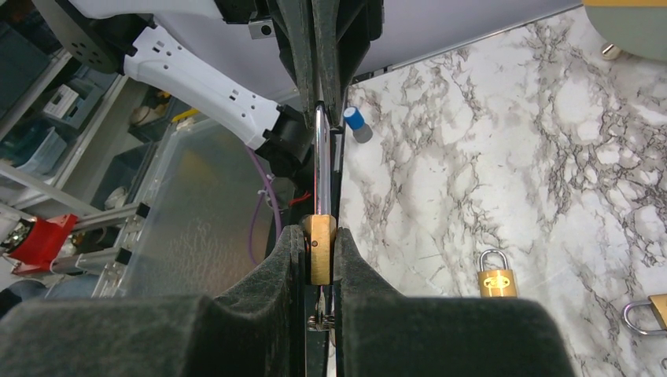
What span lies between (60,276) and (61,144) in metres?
1.327

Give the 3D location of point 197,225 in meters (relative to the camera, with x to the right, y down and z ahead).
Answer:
(-0.282, 0.070, 0.695)

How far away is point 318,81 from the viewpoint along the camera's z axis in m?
0.144

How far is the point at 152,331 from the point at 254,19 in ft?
0.681

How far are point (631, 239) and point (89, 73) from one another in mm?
2503

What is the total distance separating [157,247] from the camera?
71.9 cm

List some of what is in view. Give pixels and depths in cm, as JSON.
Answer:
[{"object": "padlock", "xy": [319, 250], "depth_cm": 12.4}]

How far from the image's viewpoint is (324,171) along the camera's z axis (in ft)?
0.481

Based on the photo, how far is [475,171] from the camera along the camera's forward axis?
47.3cm

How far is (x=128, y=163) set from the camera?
246.6 cm

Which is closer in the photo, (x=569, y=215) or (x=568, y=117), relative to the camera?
(x=569, y=215)

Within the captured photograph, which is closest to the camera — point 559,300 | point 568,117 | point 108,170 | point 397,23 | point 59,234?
point 559,300

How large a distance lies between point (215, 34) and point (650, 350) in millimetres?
804

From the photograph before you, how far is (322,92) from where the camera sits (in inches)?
5.66

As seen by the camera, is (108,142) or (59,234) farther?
(108,142)

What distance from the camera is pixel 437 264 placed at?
16.93 inches

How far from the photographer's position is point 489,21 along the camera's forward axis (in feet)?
2.081

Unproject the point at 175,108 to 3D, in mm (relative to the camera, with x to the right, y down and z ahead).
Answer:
(-1216, -621, 2575)
